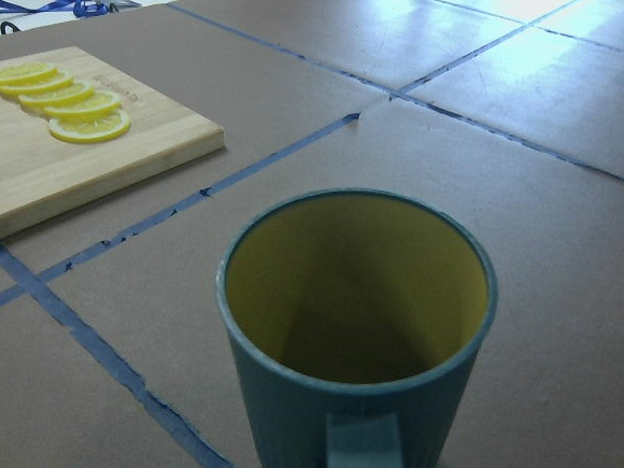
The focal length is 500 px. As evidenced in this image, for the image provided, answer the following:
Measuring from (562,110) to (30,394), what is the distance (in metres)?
0.54

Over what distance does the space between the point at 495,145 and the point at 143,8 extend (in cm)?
51.8

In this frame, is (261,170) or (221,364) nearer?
(221,364)

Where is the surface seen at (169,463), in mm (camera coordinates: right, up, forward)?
(-59, -96, 210)

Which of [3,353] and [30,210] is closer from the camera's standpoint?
[3,353]

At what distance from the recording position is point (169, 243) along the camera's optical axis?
1.040 feet

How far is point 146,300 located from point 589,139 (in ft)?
1.43

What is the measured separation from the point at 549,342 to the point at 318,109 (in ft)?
1.00

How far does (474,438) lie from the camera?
0.23 meters

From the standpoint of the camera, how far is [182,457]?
0.696ft

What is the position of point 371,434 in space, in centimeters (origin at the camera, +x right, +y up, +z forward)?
(1.5, -4.9, 12.2)

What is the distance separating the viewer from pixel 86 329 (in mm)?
260

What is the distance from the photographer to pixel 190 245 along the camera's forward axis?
12.47 inches

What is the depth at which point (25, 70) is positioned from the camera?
0.45m

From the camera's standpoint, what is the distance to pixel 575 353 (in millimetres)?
271

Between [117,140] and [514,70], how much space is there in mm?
484

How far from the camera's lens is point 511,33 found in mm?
739

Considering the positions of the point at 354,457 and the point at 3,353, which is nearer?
the point at 354,457

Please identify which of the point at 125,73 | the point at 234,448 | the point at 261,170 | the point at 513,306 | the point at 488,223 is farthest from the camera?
the point at 125,73

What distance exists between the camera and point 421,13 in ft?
2.59

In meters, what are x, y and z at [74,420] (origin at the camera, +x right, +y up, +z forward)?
(-0.104, -0.082, 0.222)

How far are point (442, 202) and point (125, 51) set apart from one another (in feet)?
1.32

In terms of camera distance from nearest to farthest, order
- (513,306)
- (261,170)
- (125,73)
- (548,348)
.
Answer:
(548,348)
(513,306)
(261,170)
(125,73)
